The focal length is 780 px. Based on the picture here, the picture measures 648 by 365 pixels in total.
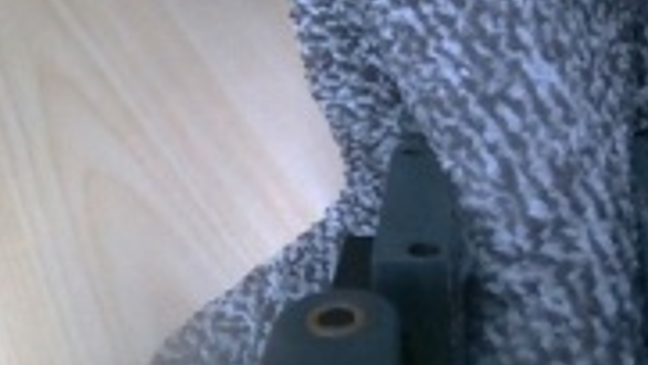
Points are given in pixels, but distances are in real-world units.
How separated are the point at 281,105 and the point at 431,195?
99mm

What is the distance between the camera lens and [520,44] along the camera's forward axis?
0.294 feet

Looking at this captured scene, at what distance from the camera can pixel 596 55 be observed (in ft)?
0.29

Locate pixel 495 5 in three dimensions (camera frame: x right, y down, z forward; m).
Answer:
(0.021, -0.021, 0.092)

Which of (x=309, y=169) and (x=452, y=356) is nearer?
(x=452, y=356)

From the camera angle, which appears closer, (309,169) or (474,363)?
(474,363)

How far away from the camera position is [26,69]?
229 millimetres

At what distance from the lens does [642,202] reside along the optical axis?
8.1cm

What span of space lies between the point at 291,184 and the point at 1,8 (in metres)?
0.13

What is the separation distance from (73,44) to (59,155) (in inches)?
1.35

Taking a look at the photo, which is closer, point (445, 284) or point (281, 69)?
point (445, 284)

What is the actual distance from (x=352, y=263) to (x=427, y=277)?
1.7 cm

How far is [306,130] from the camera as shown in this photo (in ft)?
0.57

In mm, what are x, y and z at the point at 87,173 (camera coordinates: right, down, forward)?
(-56, -2, 202)

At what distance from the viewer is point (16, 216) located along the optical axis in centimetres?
20.8

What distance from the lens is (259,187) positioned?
0.17 m

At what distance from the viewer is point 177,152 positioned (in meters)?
0.19

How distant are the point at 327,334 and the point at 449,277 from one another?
1.3cm

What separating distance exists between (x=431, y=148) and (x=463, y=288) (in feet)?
0.06

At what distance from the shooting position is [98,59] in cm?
21.7

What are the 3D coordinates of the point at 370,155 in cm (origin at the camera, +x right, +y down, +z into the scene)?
(0.7, -0.4, 11.9)
